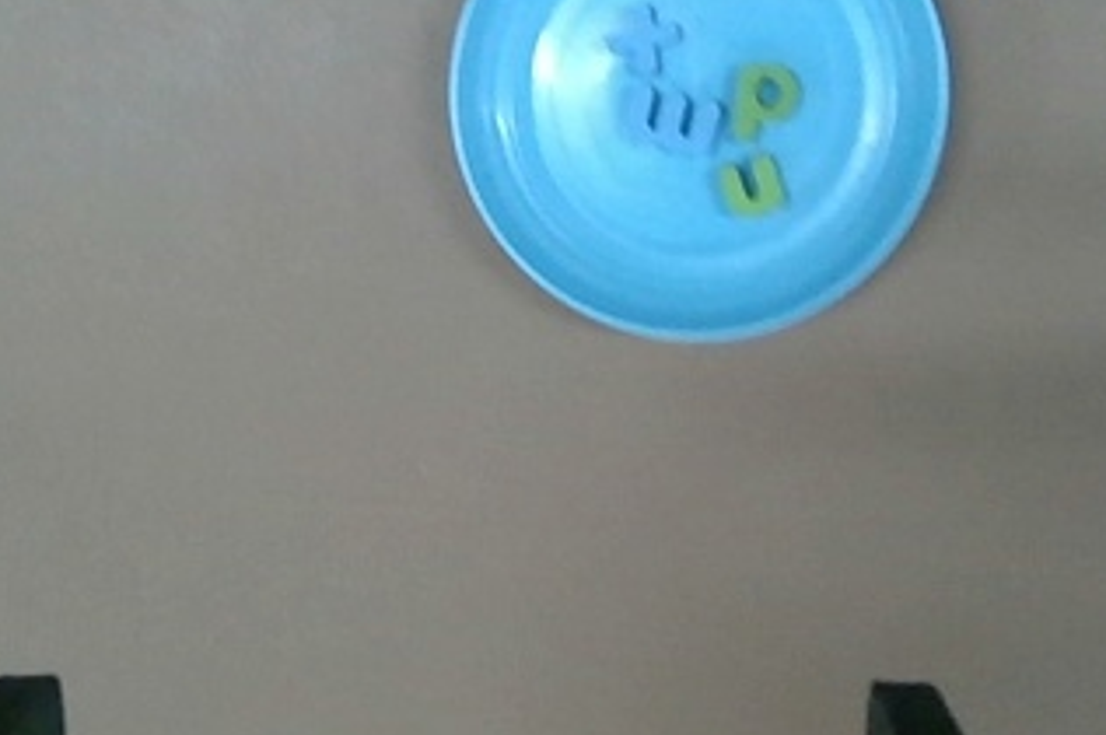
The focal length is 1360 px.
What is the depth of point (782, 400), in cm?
58.2
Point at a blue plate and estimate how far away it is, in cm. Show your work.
Location: (698, 47)
Endpoints: (453, 91), (946, 91)
Apparent size = 946 - 453 = 493 px
Physical size ≈ 19.8 cm
Distance from the camera = focal length · physical size / apparent size = 1360 · 19.8 / 493 = 54.6 cm
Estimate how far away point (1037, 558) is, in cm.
57.9
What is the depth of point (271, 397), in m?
0.60
